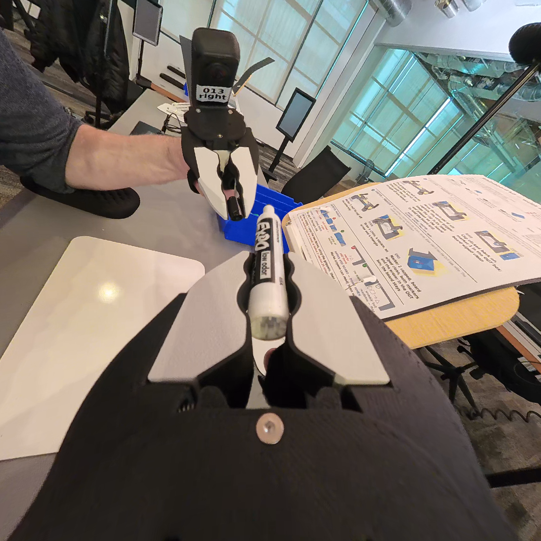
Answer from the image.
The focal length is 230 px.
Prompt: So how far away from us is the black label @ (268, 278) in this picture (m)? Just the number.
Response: 0.102

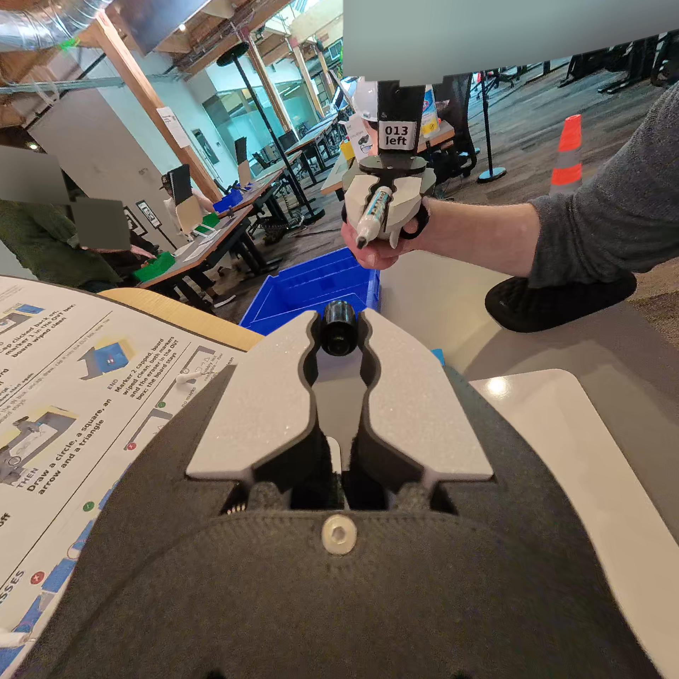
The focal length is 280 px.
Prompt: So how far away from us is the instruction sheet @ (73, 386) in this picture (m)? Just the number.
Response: 0.261

